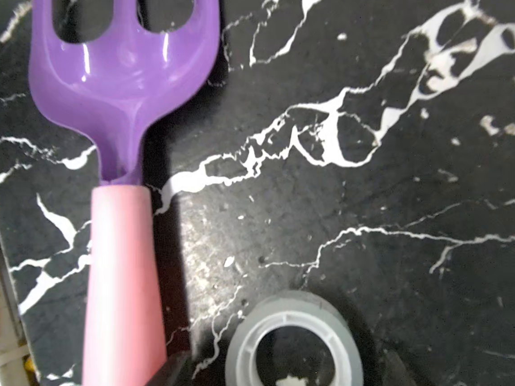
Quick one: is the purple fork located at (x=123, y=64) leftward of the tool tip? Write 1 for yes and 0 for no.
1
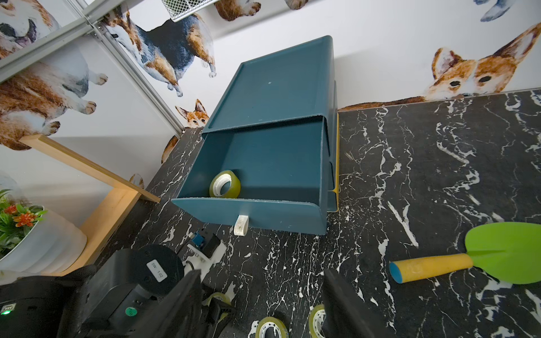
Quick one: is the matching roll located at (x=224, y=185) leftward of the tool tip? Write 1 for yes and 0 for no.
1
